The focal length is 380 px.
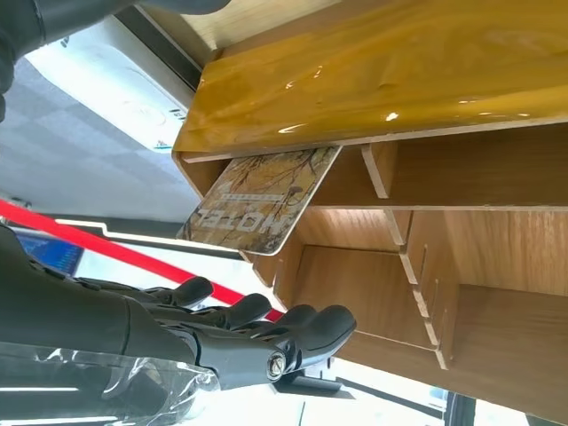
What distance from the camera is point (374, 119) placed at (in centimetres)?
12.6

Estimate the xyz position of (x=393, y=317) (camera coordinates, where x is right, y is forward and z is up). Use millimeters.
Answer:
(62, 224, -60)

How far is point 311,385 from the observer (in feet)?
3.946

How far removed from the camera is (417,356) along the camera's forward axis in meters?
0.230

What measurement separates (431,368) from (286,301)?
9.4 centimetres

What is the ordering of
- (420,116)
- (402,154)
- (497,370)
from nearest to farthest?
(420,116), (402,154), (497,370)

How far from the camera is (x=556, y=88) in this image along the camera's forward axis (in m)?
0.098

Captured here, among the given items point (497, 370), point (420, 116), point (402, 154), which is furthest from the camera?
point (497, 370)

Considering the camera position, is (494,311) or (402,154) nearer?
(402,154)

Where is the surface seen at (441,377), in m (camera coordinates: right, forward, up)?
(0.088, 0.220, -0.093)

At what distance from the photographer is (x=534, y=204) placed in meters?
0.119

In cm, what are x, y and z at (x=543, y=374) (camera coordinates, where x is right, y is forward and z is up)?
(12.7, 19.7, -8.0)

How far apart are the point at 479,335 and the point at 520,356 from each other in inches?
0.80

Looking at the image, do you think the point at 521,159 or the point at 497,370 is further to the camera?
the point at 497,370

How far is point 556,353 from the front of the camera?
198mm

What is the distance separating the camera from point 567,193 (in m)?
0.116

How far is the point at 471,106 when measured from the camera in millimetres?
109

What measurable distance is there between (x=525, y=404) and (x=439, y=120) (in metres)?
0.164

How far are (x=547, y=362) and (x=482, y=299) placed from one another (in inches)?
1.61

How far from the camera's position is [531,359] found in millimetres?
202

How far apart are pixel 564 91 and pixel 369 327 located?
0.538ft

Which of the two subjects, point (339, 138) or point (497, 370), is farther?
point (497, 370)

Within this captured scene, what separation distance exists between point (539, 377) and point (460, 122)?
0.519ft
